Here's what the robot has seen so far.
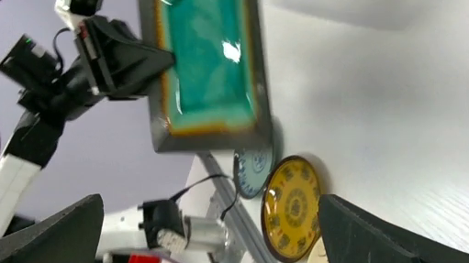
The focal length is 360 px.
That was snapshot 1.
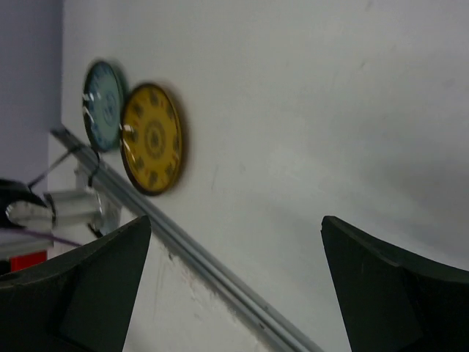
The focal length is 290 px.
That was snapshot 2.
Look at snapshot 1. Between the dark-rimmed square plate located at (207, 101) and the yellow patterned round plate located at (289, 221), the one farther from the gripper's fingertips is the yellow patterned round plate.
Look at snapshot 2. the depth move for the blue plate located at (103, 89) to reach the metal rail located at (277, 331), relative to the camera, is closer
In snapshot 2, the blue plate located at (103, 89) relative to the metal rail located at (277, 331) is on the left.
